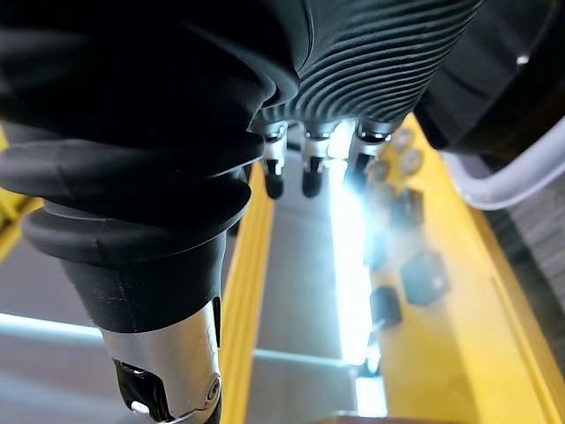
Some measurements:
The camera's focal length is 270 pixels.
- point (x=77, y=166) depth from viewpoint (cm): 5.0
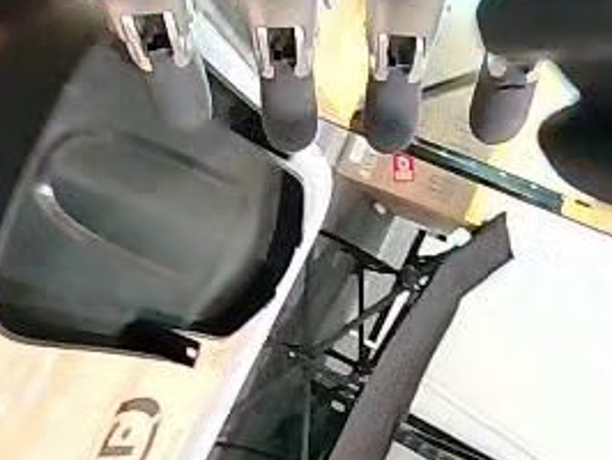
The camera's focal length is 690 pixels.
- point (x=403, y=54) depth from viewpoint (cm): 15.2
